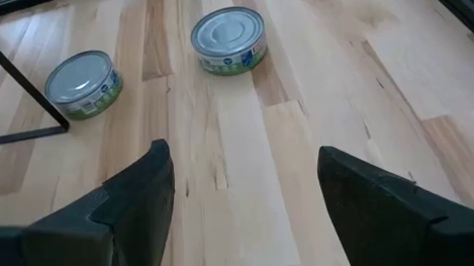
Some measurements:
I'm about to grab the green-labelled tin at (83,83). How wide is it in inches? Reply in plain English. In reality, the green-labelled tin at (83,83) is 3.2 inches wide.
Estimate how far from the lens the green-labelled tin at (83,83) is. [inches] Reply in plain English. The range from the camera to the green-labelled tin at (83,83) is 14.9 inches.
